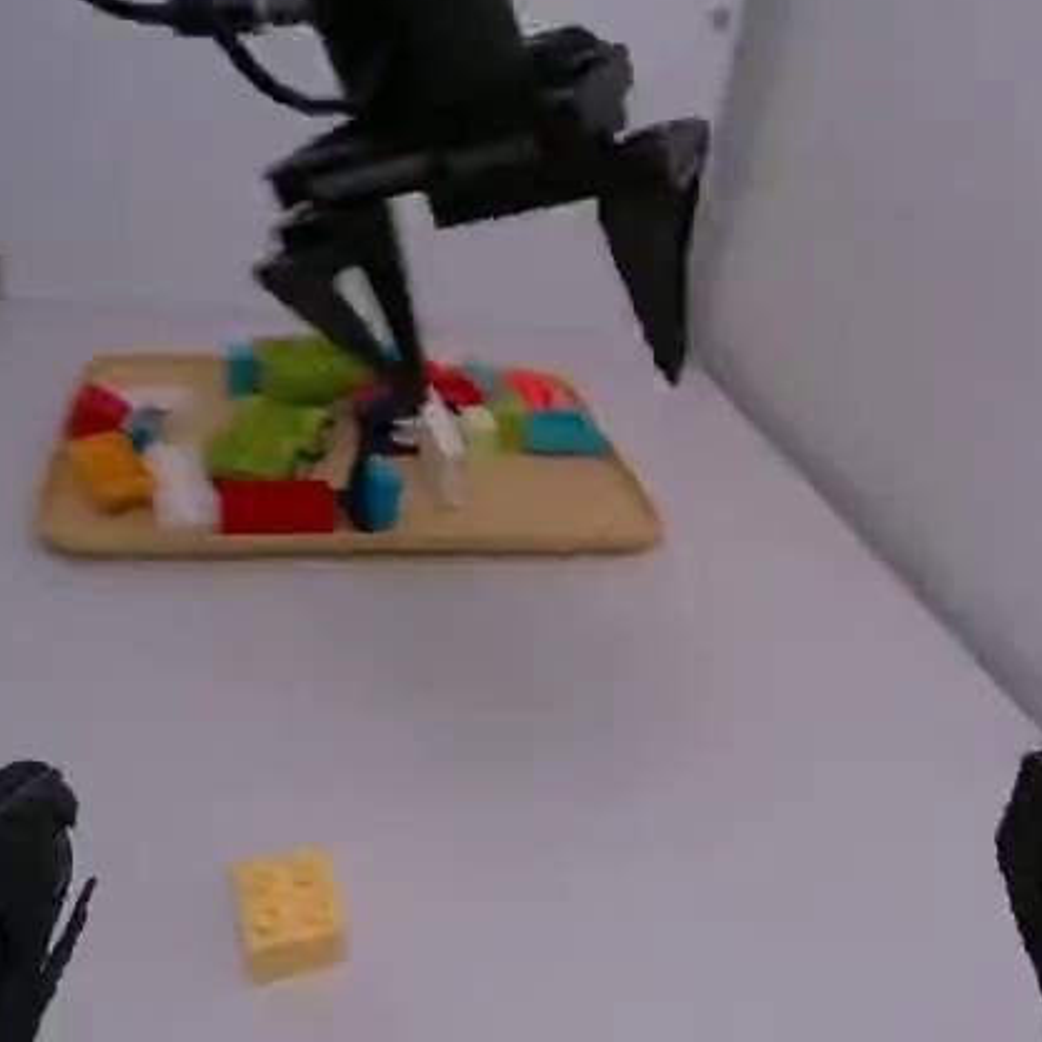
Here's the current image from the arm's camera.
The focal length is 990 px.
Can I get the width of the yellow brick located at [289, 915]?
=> approx. 35 millimeters
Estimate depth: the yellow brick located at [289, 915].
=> approx. 341 millimeters
